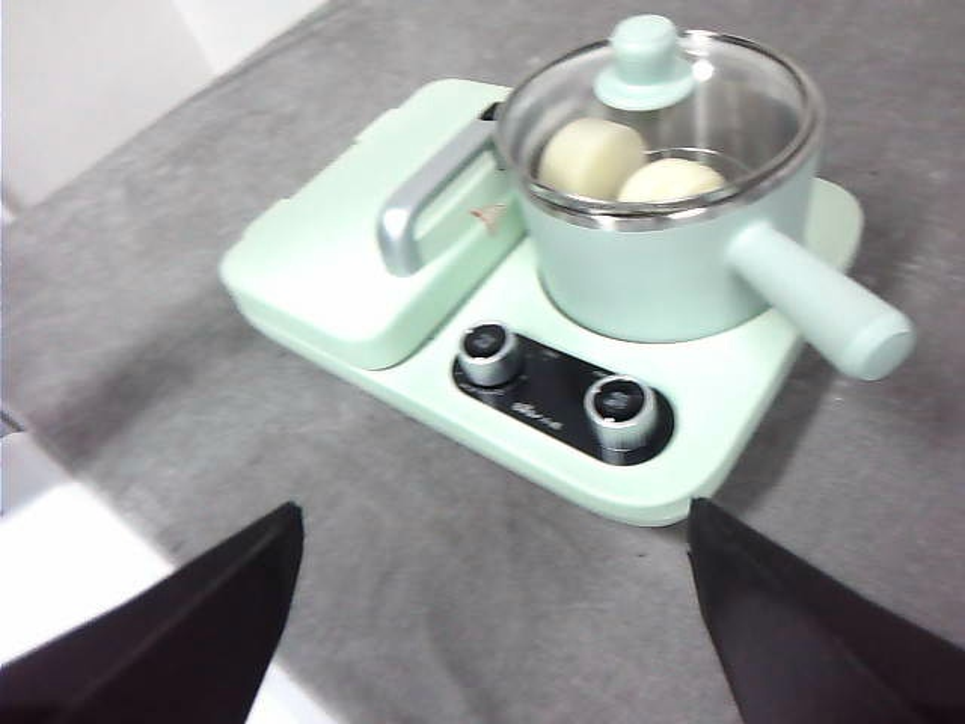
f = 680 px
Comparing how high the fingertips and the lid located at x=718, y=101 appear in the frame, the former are lower.
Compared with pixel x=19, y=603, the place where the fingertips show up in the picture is higher.
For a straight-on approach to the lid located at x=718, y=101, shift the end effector 0.122 m to the right and 0.069 m up.
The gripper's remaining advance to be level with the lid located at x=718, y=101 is 0.294 m.
